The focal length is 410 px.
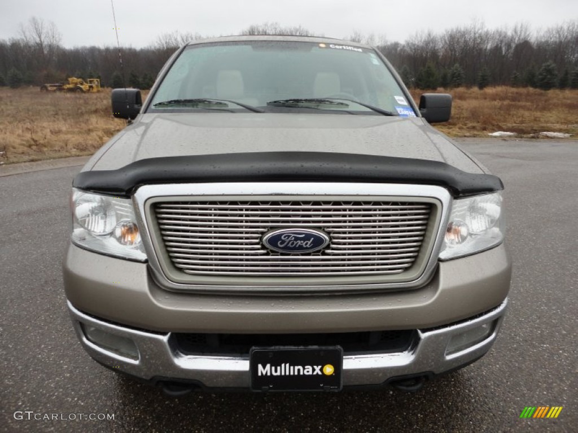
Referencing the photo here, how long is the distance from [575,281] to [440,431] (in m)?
2.33

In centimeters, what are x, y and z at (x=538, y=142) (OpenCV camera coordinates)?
(798, -237, 1315)

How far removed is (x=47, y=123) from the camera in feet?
52.4

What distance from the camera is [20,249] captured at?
12.6 ft

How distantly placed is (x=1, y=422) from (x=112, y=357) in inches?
30.2

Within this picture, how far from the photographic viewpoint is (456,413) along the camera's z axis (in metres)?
1.95

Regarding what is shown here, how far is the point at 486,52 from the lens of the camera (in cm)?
7625

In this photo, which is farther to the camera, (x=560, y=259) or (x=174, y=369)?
(x=560, y=259)

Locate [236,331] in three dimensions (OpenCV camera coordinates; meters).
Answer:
(-0.19, 0.41, 1.47)

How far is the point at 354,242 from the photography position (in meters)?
1.54

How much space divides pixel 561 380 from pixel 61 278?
3503 millimetres

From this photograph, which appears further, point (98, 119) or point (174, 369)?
point (98, 119)

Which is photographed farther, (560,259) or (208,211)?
(560,259)

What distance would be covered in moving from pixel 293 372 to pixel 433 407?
34.8 inches

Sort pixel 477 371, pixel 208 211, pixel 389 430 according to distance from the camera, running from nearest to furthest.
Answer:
pixel 208 211, pixel 389 430, pixel 477 371

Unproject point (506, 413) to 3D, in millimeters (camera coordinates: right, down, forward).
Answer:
(1035, 939, 1957)

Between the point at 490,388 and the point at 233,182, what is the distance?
172cm

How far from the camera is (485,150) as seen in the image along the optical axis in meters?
10.8

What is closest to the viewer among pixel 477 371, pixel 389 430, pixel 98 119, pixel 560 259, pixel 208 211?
pixel 208 211

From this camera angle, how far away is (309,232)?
150 centimetres

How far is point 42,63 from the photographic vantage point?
7312 cm

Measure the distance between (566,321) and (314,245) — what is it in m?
2.26

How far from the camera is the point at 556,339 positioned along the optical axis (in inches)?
101
